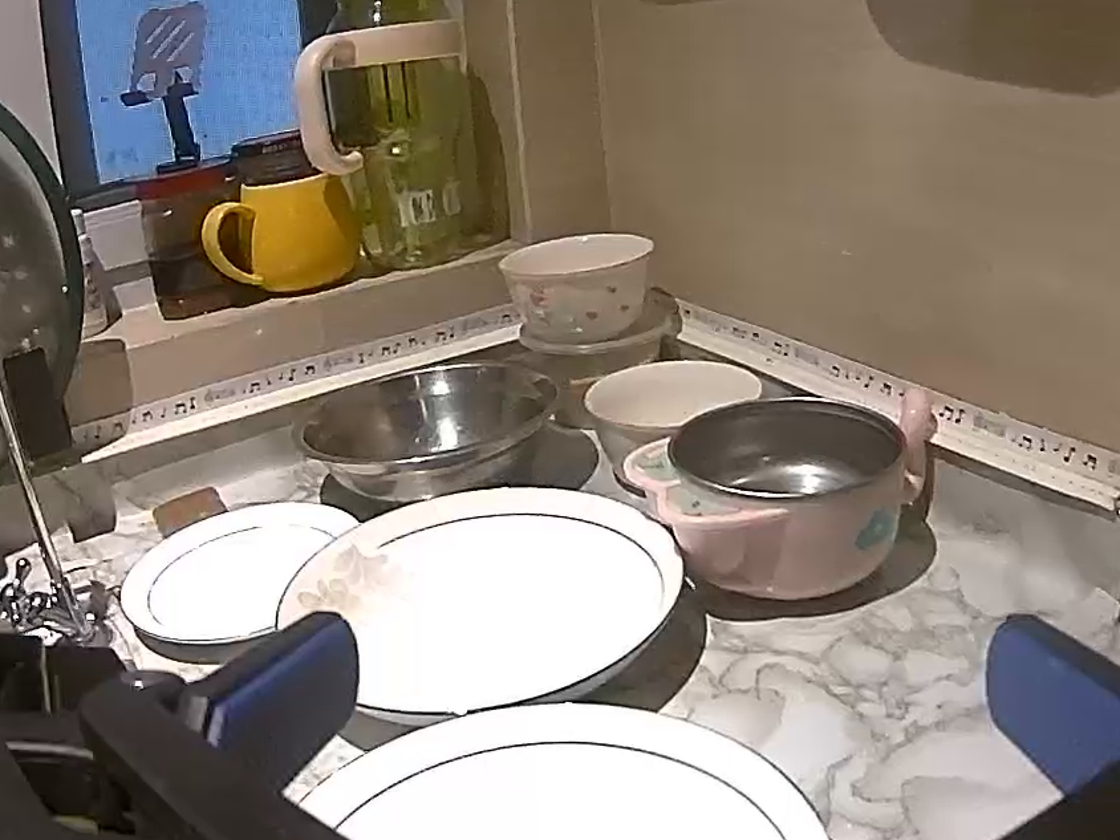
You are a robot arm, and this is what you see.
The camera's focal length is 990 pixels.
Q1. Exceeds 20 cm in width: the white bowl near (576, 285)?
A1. no

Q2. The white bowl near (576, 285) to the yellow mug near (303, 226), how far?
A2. 20.3 cm

